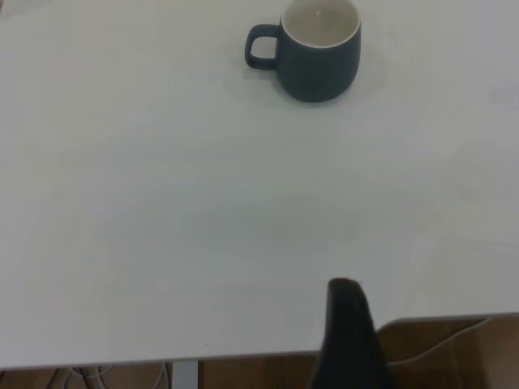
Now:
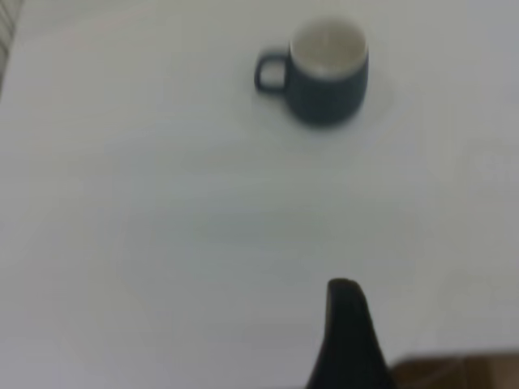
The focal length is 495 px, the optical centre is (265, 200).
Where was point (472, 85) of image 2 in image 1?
[464, 61]
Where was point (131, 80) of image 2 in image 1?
[121, 56]
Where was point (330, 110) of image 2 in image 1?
[323, 84]
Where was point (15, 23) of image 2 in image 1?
out of view
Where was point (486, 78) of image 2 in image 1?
[477, 54]
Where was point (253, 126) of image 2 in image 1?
[245, 102]
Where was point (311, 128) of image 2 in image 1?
[304, 104]
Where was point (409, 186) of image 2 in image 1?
[402, 161]
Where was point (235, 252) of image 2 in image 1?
[228, 226]
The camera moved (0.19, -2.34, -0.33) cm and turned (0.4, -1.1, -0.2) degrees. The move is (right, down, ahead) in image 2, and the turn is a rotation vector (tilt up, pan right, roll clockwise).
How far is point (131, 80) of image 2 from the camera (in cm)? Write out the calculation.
Match in image 1: (121, 56)
Lens distortion: small
With the camera's turn undone = (121, 56) rotated by (-0.4, 1.1, 0.2) degrees = (132, 60)
Disparity in y = 60 - 80 = -20 px
Pixels from centre = 60 - 200 = -140 px
Depth = (focal length * move down - pixels from centre * move ahead) / disparity = (495 * (-2.34) - (-140) * (-0.33)) / (-20) = (-1158.3 - 46.2) / (-20) = -1204.5 / (-20) = 60.2 cm
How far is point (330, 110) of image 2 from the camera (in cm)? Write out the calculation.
Match in image 1: (323, 84)
Lens distortion: small
With the camera's turn undone = (323, 84) rotated by (-0.4, 1.1, 0.2) degrees = (333, 88)
Disparity in y = 88 - 110 = -22 px
Pixels from centre = 88 - 200 = -112 px
Depth = (focal length * move down - pixels from centre * move ahead) / disparity = (495 * (-2.34) - (-112) * (-0.33)) / (-22) = (-1158.3 - 36.96) / (-22) = -1195.26 / (-22) = 54.3 cm
